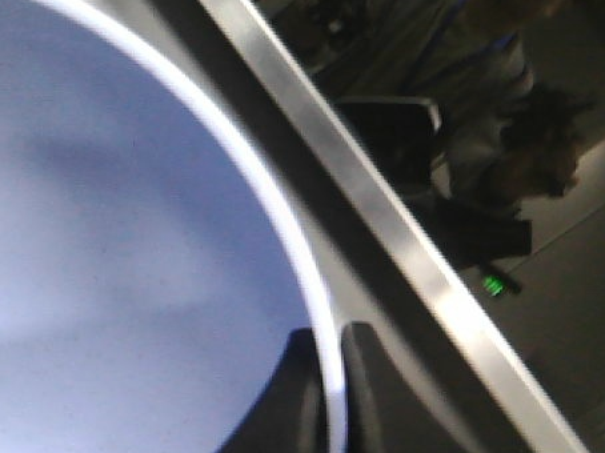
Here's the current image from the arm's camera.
How far does the spot at pixel (197, 279) lie from the point of view of this shot?
6.6 inches
What's the z-distance of the spot at pixel (208, 229) from the camera?
6.3 inches
How far would I have to move to get from the spot at pixel (197, 279) to the spot at pixel (199, 373) in a straight line?
0.9 inches
Between the spot at pixel (269, 287) and the spot at pixel (75, 261), which is nearer the lens?
the spot at pixel (269, 287)
How far is the spot at pixel (75, 261) located from the spot at pixel (269, 287)?
2.5 inches
